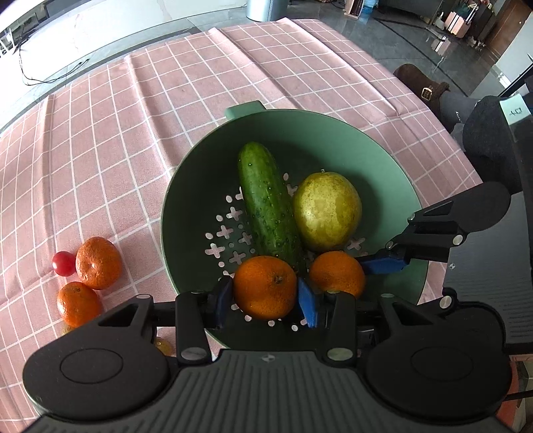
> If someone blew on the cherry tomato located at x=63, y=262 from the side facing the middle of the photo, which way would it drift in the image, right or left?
left
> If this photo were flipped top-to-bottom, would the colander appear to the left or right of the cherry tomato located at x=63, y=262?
right
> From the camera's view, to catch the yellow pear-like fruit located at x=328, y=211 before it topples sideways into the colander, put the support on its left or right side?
left
